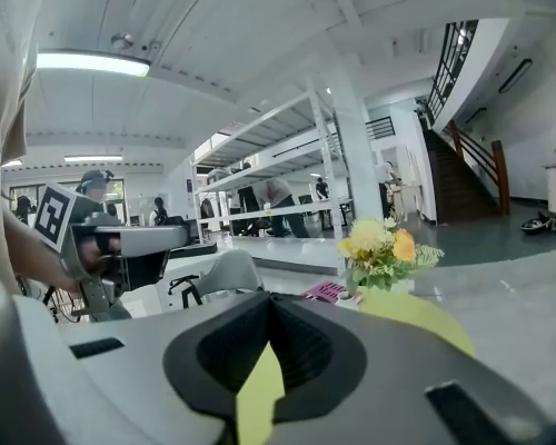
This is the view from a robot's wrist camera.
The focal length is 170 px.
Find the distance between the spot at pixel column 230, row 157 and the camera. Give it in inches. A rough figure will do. Close to 89 in.
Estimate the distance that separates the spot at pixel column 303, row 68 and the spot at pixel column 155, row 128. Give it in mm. I'd say 2875 mm.
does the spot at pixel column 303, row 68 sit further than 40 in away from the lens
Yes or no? Yes
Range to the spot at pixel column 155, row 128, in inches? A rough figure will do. The spot at pixel column 155, row 128 sits about 98 in away.
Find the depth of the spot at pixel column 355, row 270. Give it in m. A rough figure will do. Around 0.30 m.
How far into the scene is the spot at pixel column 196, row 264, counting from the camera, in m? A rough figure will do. Close to 1.10 m.
